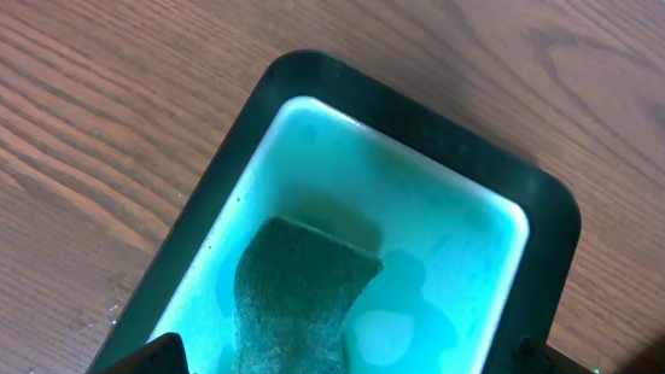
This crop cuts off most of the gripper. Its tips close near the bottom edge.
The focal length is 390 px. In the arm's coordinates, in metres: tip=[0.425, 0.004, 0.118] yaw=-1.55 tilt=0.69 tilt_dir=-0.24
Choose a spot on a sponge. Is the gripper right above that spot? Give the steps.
Sponge: pixel (304, 273)
Going straight down, the gripper lands at: (306, 328)
Error right in the image ≈ -0.002 m
Error up in the image ≈ 0.026 m
Image right, in the arm's axes = (cos(yaw), sin(yaw)) = (cos(-1.55), sin(-1.55)) = (0.021, -1.000)
Image up, in the arm's axes = (-sin(yaw), cos(yaw)) = (1.000, 0.021)
Move = error right · image right + error up · image up = -0.002 · (0.021, -1.000) + 0.026 · (1.000, 0.021) = (0.026, 0.003) m
Goal = tip + move = (0.425, 0.004) + (0.026, 0.003) = (0.451, 0.007) m
Length of the move = √(0.026² + 0.003²) = 0.026 m
Lined up (within 0.02 m)? 0.026 ≥ 0.02, so no
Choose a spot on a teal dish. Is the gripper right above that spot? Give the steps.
Teal dish: pixel (339, 158)
Going straight down, the gripper lands at: (306, 328)
Error right in the image ≈ 0.019 m
Error up in the image ≈ 0.095 m
Image right, in the arm's axes = (cos(yaw), sin(yaw)) = (cos(-1.55), sin(-1.55)) = (0.021, -1.000)
Image up, in the arm's axes = (-sin(yaw), cos(yaw)) = (1.000, 0.021)
Move = error right · image right + error up · image up = 0.019 · (0.021, -1.000) + 0.095 · (1.000, 0.021) = (0.095, -0.017) m
Goal = tip + move = (0.425, 0.004) + (0.095, -0.017) = (0.520, -0.013) m
Length of the move = √(0.095² + (-0.017)²) = 0.097 m
Lined up (within 0.02 m)? 0.097 ≥ 0.02, so no
